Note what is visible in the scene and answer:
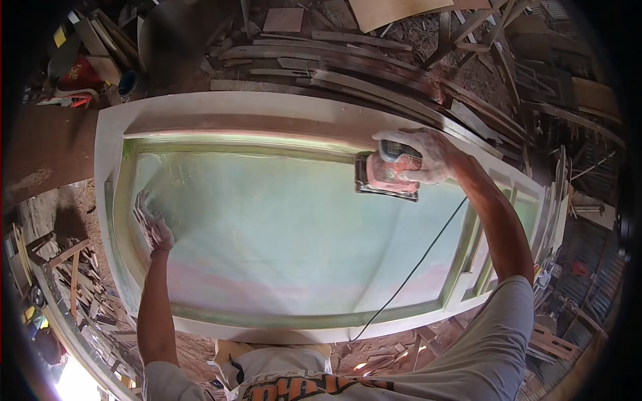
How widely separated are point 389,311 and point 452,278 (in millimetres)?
299

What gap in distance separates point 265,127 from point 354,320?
25.82 inches

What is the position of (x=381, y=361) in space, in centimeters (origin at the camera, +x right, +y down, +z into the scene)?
(79.7, 191.7, 196.0)

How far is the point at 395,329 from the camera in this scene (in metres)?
0.672

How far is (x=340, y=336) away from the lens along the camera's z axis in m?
0.630

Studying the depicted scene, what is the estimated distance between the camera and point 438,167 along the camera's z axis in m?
0.327

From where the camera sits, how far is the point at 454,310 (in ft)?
2.284

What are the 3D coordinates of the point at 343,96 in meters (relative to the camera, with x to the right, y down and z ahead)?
(0.146, -0.655, 1.065)

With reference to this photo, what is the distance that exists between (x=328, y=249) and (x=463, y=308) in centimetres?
76.5

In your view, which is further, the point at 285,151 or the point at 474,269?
the point at 474,269

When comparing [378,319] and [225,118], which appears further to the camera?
[378,319]

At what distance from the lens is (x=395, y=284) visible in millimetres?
614

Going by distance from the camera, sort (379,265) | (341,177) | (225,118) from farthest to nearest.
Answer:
1. (379,265)
2. (341,177)
3. (225,118)

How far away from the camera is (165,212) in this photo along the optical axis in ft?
1.405

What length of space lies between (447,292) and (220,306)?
0.846 metres

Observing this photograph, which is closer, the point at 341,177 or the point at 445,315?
the point at 341,177

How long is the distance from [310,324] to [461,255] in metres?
0.622

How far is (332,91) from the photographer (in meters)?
1.042

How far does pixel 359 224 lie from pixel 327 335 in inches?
16.10

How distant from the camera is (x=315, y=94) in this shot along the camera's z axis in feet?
3.444

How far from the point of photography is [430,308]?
27.30 inches

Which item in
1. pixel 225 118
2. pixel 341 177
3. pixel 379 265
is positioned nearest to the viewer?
pixel 225 118

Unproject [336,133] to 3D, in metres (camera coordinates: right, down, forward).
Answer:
(0.042, -0.173, 0.451)
